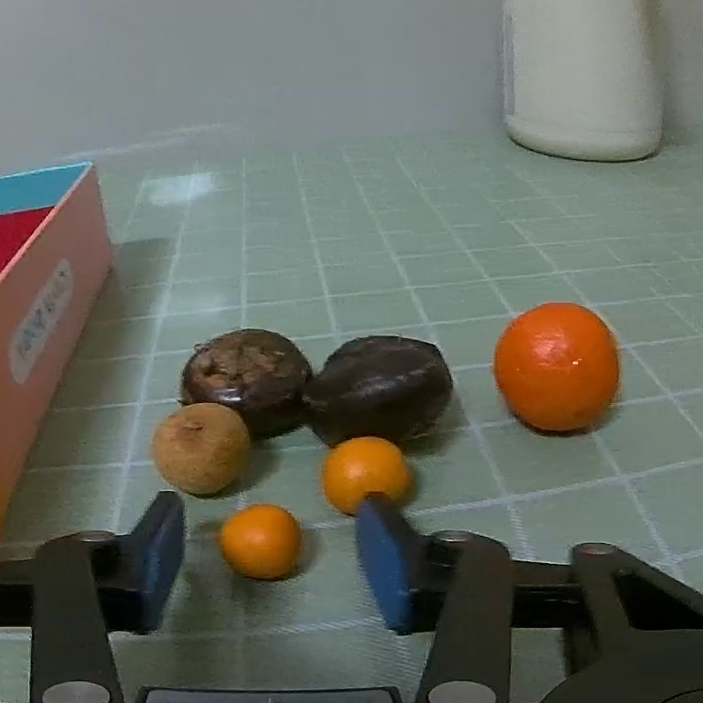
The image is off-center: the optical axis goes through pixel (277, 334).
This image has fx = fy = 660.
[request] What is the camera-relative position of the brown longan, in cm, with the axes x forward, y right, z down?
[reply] (17.4, -1.8, 2.7)
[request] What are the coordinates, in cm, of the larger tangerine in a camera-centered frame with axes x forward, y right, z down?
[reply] (17.1, 8.1, 0.5)
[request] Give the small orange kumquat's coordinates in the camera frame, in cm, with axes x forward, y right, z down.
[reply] (14.9, -0.2, 4.5)
